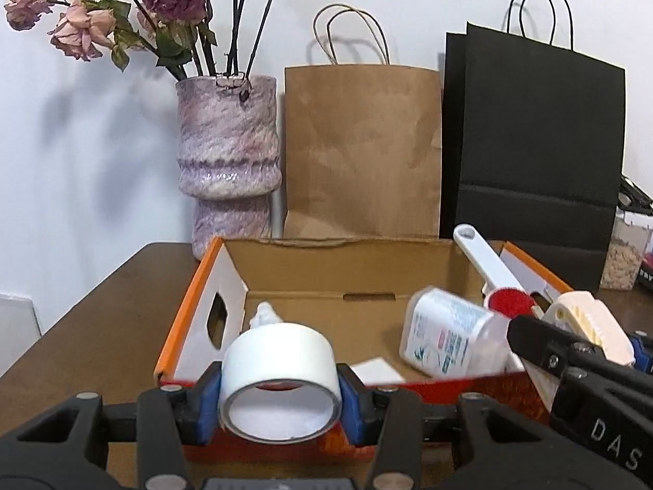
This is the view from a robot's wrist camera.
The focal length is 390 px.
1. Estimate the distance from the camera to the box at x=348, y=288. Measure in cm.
Its depth is about 41.9cm.
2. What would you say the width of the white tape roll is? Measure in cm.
Looks like 3.9cm.
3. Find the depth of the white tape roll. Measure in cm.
I'd estimate 12.4cm.
